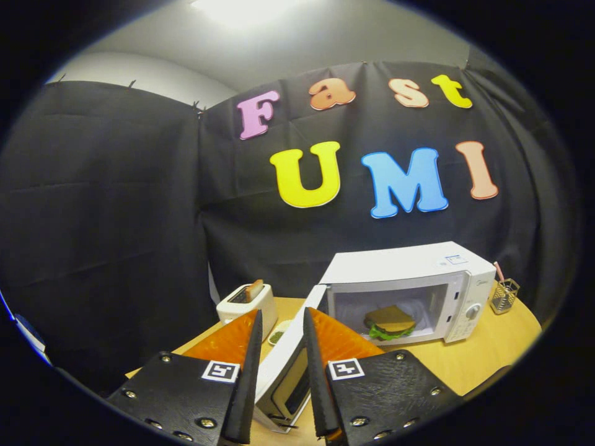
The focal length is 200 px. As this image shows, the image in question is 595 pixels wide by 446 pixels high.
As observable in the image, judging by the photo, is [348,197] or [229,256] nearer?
[348,197]

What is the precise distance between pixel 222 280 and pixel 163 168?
75.1 cm

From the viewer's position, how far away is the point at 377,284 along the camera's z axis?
0.356 metres

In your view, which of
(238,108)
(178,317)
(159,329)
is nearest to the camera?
(159,329)

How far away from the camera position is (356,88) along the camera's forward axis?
2.476 feet

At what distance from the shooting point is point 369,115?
2.468 feet

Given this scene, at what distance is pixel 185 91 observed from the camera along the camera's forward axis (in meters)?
1.133

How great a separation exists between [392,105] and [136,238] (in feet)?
4.288

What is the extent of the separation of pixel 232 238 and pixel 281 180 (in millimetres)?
405

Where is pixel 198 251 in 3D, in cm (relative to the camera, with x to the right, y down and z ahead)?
(-50.3, 16.3, 94.1)

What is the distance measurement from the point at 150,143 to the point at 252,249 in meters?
0.818

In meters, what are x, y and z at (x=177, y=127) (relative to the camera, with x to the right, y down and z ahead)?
(-0.671, -0.644, 0.892)

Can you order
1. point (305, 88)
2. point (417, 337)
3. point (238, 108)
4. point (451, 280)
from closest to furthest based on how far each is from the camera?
point (451, 280), point (417, 337), point (305, 88), point (238, 108)

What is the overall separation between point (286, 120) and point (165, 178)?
681 mm

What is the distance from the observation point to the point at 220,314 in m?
0.462

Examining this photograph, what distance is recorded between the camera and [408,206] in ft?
2.418

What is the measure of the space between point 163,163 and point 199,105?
2.210 feet

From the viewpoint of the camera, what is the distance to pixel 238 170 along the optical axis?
97.3cm

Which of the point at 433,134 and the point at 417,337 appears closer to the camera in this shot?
the point at 417,337

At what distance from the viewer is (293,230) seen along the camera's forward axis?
889 mm

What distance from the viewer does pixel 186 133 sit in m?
0.956

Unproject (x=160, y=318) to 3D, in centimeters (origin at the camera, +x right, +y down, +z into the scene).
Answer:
(-59.2, 47.6, 64.4)

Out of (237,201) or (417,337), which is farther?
(237,201)
